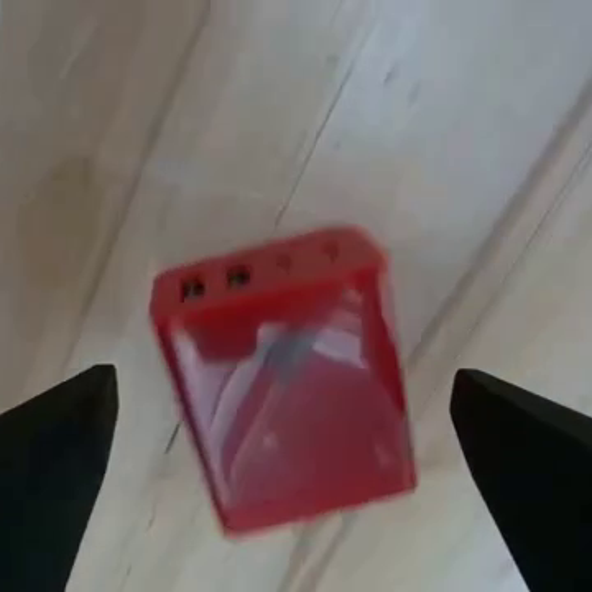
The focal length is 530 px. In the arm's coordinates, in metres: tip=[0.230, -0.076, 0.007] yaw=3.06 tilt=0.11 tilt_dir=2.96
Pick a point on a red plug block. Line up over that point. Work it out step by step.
Red plug block: at (272, 313)
Where the gripper would land: (289, 389)
Gap right in the image: about -0.005 m
Gap up in the image: about 0.019 m
Image right, in the arm's axes = (cos(yaw), sin(yaw)) = (cos(3.06), sin(3.06)) = (-0.997, 0.082)
Image up, in the arm's axes = (-sin(yaw), cos(yaw)) = (-0.082, -0.997)
Move = gap right * image right + gap up * image up = -0.005 * (-0.997, 0.082) + 0.019 * (-0.082, -0.997) = (0.003, -0.019) m
New position = tip + move = (0.230, -0.076) + (0.003, -0.019) = (0.233, -0.095) m
Length of the move = sqrt(0.003^2 + (-0.019)^2) = 0.019 m
Lined up already (within 0.02 m)? 0.019 < 0.02, so yes
